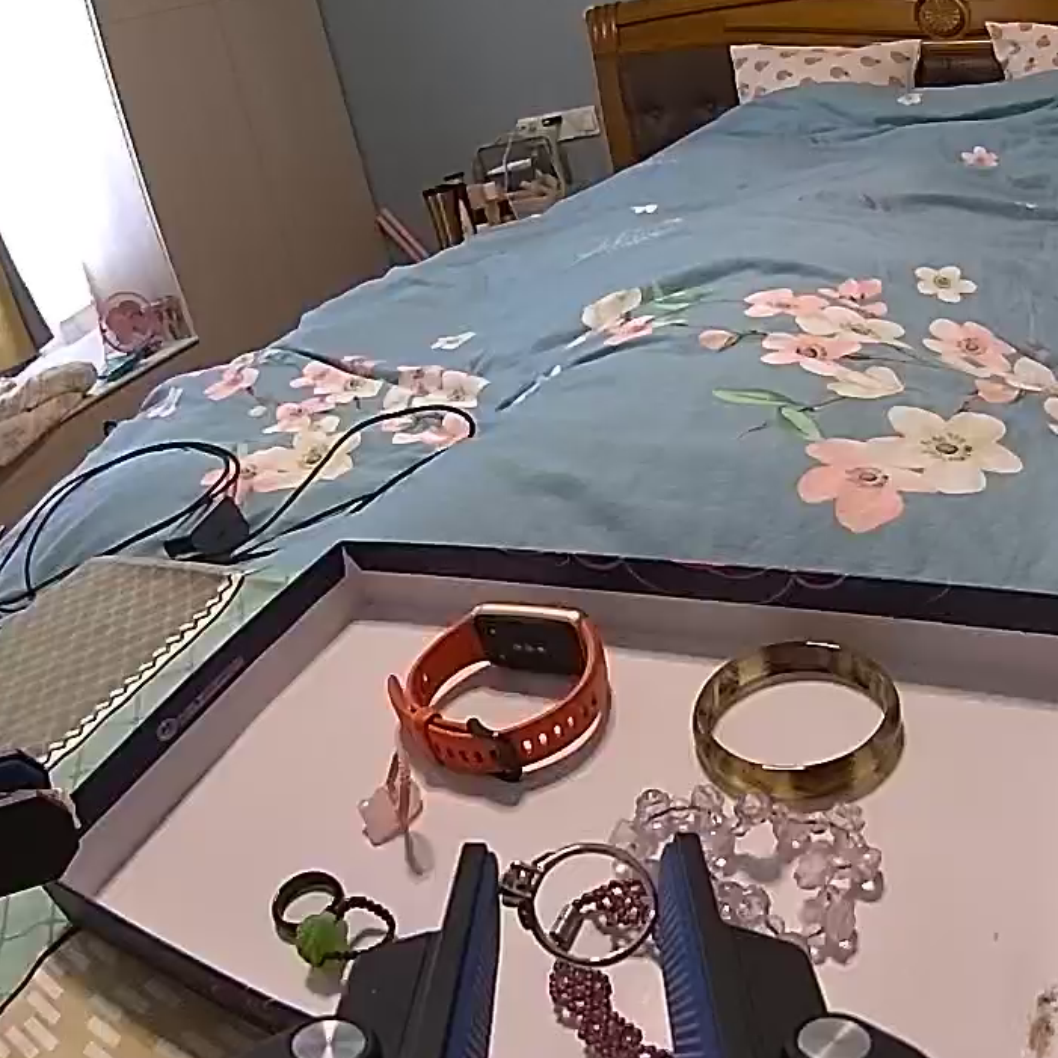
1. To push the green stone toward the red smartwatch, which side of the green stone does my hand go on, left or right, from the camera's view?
left
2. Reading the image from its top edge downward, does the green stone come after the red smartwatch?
yes
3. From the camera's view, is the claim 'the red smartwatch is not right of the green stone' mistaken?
yes
